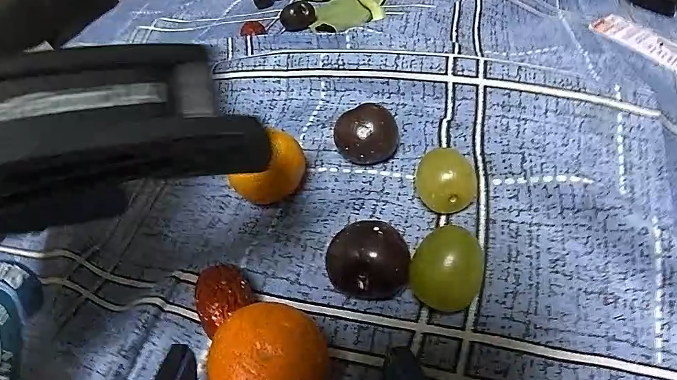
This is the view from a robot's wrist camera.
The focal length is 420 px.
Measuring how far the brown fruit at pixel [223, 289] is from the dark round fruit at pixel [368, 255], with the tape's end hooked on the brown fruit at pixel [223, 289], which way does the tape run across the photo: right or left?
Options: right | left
right
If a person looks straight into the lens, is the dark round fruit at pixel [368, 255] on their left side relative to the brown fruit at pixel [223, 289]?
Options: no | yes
yes
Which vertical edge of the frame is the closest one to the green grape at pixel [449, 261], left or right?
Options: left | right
right
